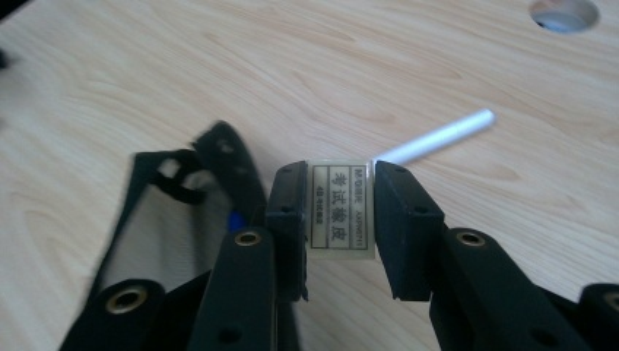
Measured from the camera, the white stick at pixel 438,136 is 22 cm away.
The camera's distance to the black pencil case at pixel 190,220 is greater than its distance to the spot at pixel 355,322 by 4 cm.
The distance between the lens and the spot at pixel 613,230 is 18 cm.
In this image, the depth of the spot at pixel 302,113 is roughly 26 cm.
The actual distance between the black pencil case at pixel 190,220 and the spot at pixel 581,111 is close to 29 cm.
